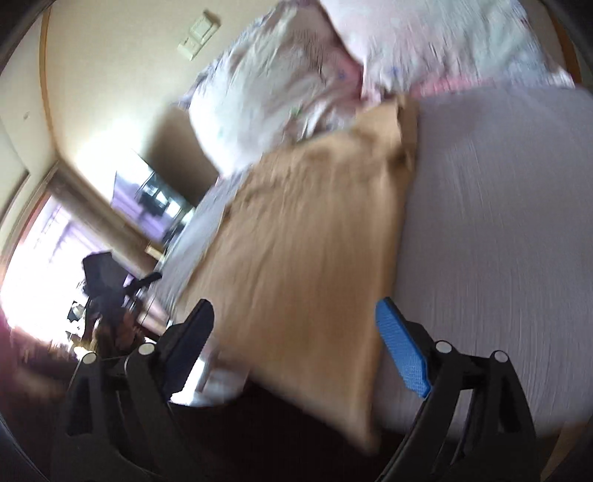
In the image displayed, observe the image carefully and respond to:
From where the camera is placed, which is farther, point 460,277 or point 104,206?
point 104,206

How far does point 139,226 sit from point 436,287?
333.7cm

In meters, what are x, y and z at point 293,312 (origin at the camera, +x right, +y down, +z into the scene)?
(-0.002, 0.064, 0.206)

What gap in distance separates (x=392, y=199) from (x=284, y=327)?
159mm

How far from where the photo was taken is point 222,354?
226 millimetres

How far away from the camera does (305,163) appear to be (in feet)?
1.302

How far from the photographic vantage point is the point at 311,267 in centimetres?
22.8

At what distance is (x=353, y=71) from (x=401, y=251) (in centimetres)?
42.6

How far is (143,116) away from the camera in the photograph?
81.8 centimetres

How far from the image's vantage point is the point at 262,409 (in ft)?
0.508

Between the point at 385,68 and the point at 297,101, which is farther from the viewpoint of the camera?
the point at 297,101

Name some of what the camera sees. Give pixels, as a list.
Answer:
- screen (152, 200)
- bright window (41, 267)

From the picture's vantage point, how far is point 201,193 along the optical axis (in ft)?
3.923

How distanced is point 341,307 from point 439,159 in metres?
0.193

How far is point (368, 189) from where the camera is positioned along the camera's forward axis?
244 millimetres

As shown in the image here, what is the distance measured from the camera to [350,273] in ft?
0.633

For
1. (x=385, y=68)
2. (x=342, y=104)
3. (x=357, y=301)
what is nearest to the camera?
(x=357, y=301)

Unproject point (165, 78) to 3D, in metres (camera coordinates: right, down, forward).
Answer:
(-0.518, -0.654, 0.617)
